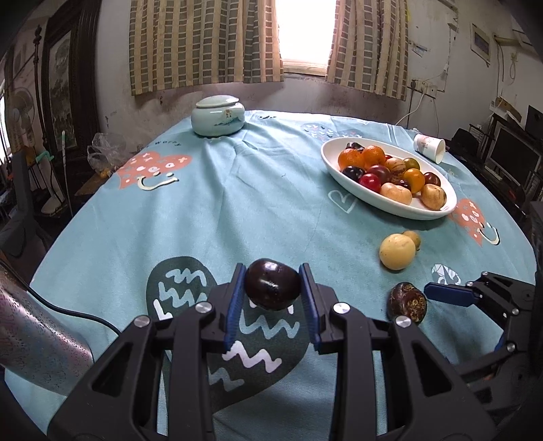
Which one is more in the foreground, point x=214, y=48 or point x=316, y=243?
point x=316, y=243
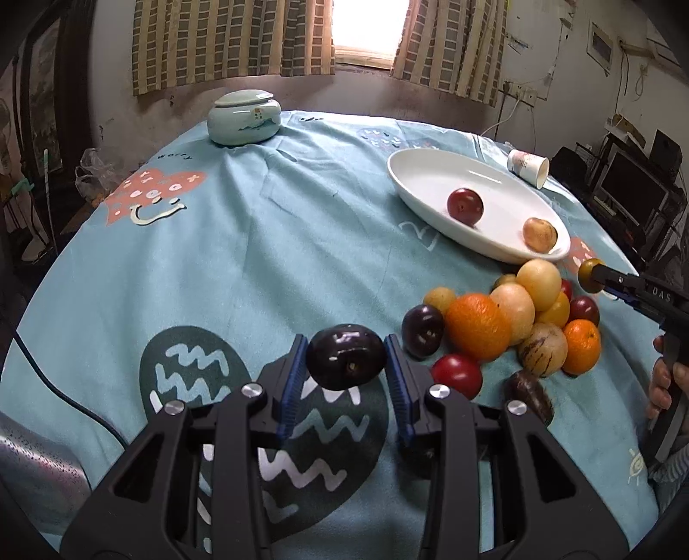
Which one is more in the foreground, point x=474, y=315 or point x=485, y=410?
point x=485, y=410
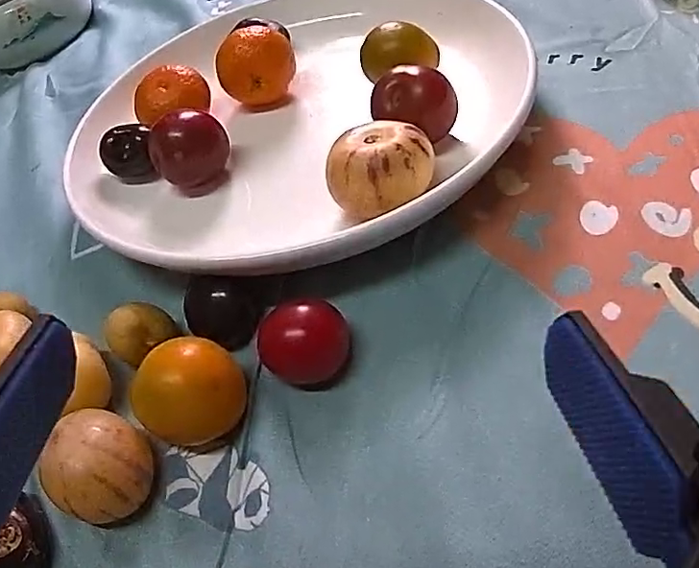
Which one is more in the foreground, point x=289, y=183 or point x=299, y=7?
point x=289, y=183
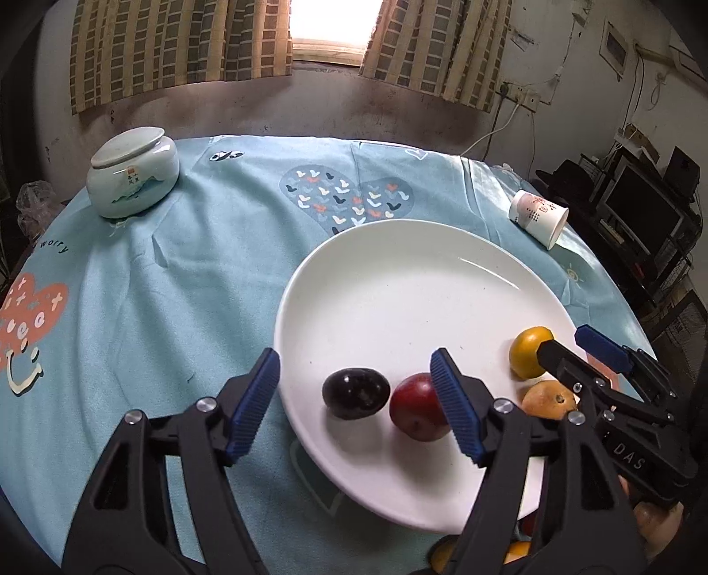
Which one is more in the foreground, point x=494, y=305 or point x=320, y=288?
point x=320, y=288
